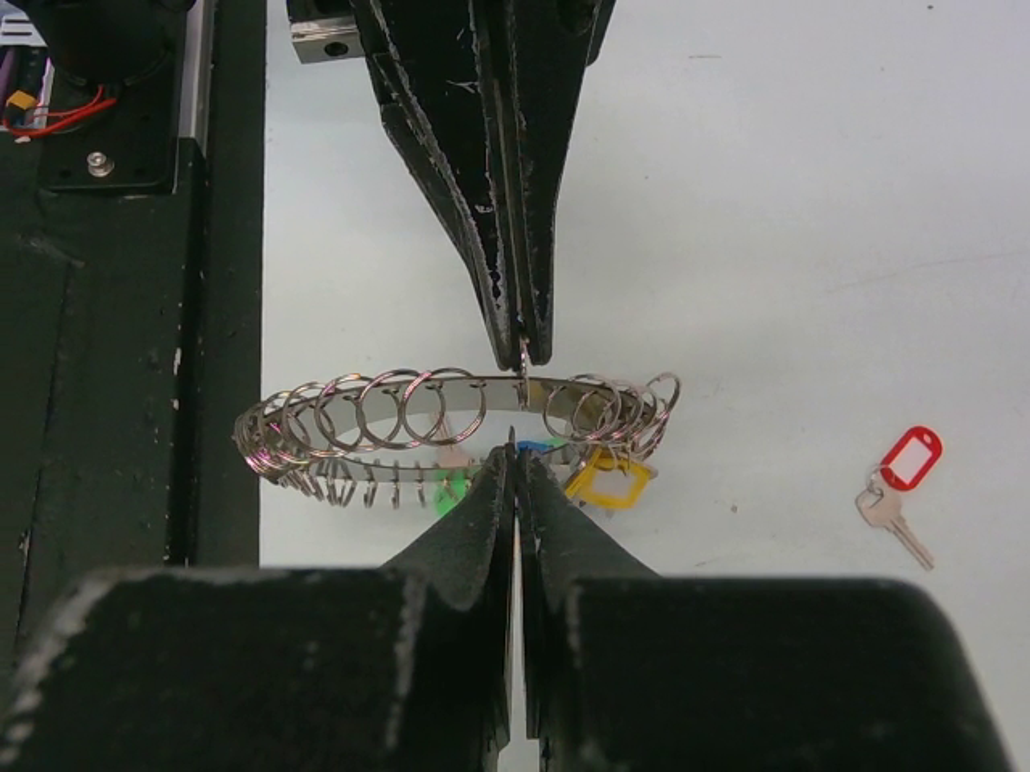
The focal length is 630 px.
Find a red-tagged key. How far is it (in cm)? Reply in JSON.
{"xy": [918, 451], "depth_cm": 36.8}
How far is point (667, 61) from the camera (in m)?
0.46
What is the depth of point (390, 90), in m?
0.16
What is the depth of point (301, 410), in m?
0.18
